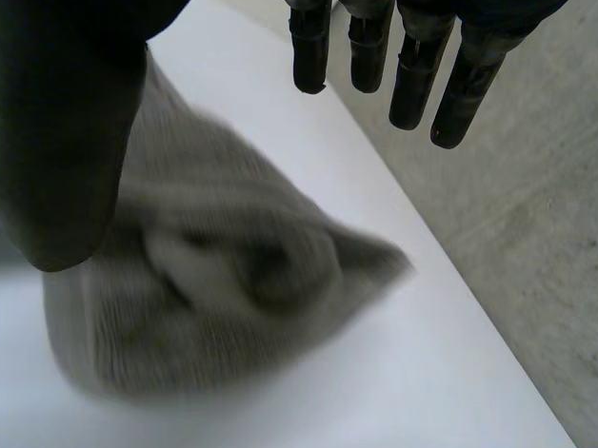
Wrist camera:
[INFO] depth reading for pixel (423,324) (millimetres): 398
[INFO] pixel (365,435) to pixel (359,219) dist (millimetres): 256
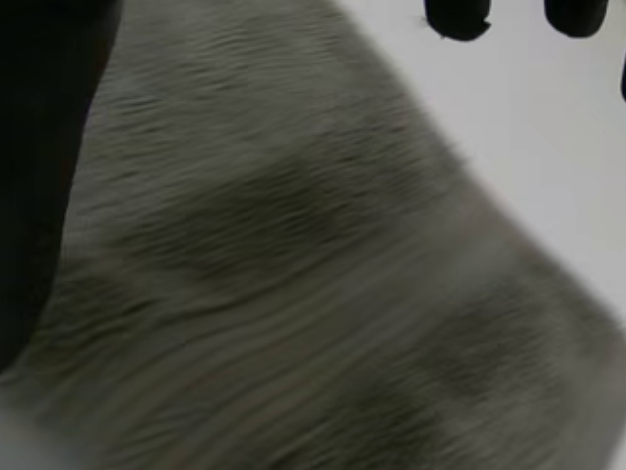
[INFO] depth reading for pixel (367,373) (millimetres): 221
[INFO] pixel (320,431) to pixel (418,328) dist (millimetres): 58
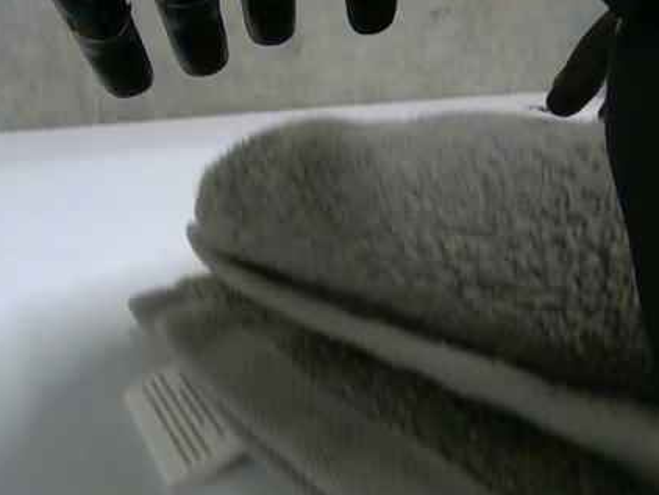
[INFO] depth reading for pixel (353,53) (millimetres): 732
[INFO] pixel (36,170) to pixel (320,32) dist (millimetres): 365
